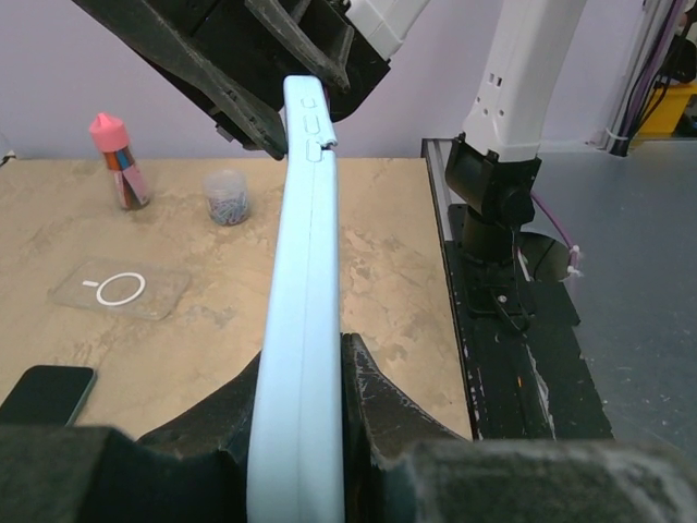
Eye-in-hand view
What's the camera's distance to the point at (402, 306)?
0.512 meters
How far is the point at (567, 168) located from the point at (64, 65)?
0.793 meters
Please tell me the depth of the point at (493, 301) as seen from the camera.
0.495 meters
how about the point at (231, 36), is it farther than 0.085 meters from the camera
yes
The point at (392, 92) is how far from the camera?
0.730 meters
I'd like the distance from the camera to the point at (64, 65).
0.719 meters
Would you say the point at (316, 396) lies more than 0.033 meters from where the camera is?
yes
